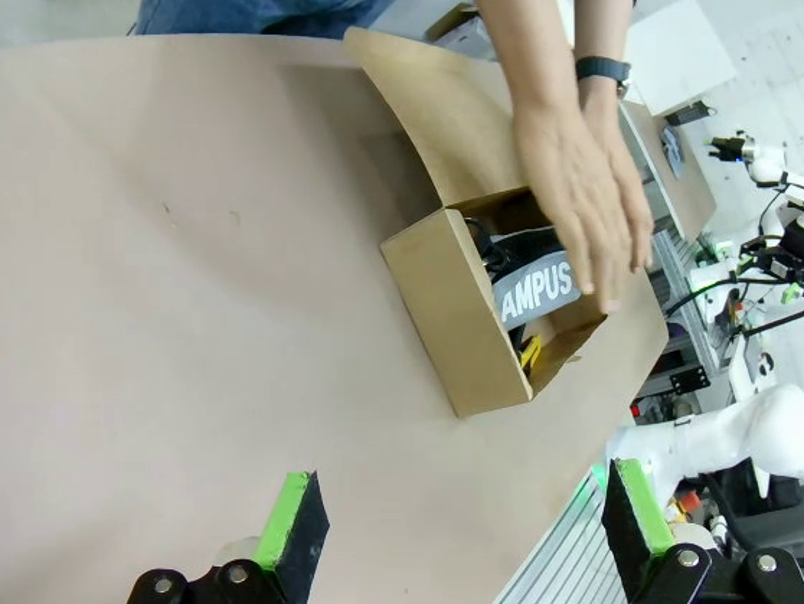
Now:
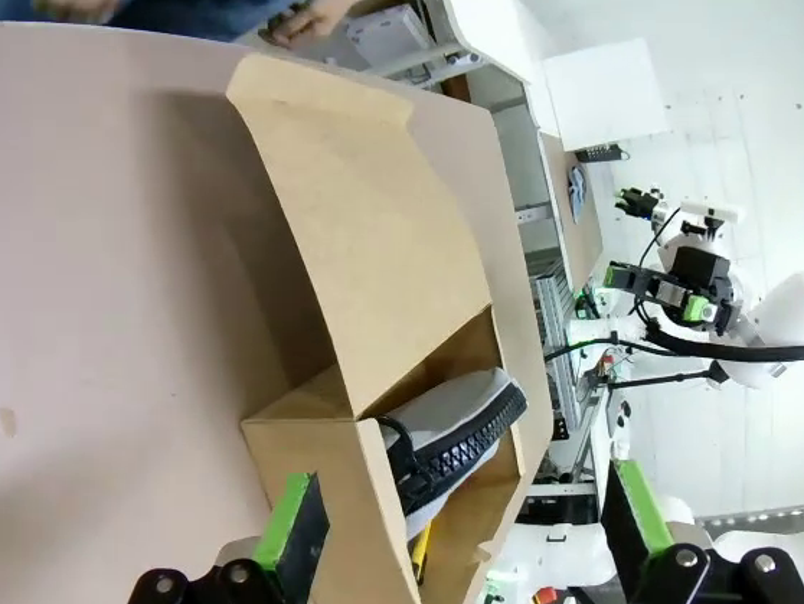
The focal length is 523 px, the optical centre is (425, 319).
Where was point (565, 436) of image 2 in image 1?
[706, 383]
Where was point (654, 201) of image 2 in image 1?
[741, 141]
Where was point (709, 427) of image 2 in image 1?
out of view
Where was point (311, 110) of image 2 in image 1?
[393, 62]
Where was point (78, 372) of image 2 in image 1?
[275, 202]
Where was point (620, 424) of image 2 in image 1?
[762, 372]
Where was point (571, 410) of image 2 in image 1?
[707, 356]
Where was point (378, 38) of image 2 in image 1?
[459, 48]
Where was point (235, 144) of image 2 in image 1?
[351, 95]
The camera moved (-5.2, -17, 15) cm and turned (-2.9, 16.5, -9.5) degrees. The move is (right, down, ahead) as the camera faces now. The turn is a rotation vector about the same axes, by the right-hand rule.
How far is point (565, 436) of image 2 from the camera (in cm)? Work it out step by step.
In image 1: (706, 383)
Lens distortion: too large to triangulate
Depth ≈ 194.1 cm
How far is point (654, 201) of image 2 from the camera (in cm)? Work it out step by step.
In image 1: (741, 141)
Lens distortion: too large to triangulate
Depth ≈ 177.9 cm
